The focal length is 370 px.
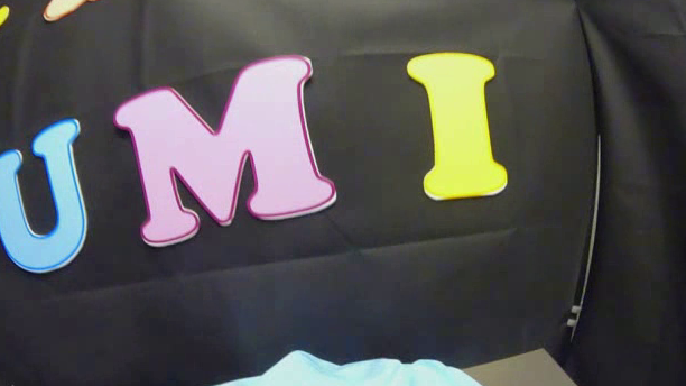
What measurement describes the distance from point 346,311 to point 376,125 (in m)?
0.375

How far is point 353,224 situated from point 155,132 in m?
0.397

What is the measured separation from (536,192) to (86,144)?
850mm

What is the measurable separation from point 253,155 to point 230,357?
0.433m

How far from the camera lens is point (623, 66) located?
0.529 m

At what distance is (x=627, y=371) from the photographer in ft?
1.643

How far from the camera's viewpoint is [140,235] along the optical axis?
1.938 feet

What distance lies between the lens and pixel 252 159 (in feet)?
1.952

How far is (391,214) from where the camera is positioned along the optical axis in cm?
61.4

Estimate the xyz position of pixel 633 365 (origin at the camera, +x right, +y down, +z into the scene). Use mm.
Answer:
(597, 365, 491)

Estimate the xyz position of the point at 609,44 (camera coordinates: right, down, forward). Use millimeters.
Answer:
(514, -395, 546)

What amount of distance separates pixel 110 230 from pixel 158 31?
1.416ft

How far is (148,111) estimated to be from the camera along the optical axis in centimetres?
57.6

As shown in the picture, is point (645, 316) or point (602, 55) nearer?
point (645, 316)

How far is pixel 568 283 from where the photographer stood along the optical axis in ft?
2.120

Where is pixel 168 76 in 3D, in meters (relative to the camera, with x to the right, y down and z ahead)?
(-0.307, -0.252, 0.574)

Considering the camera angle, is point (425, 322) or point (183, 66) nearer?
point (183, 66)

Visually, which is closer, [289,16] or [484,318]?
[289,16]

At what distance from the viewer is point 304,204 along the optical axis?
0.605 m

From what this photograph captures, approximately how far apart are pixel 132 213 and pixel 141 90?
0.839ft

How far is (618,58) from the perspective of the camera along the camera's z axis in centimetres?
53.6
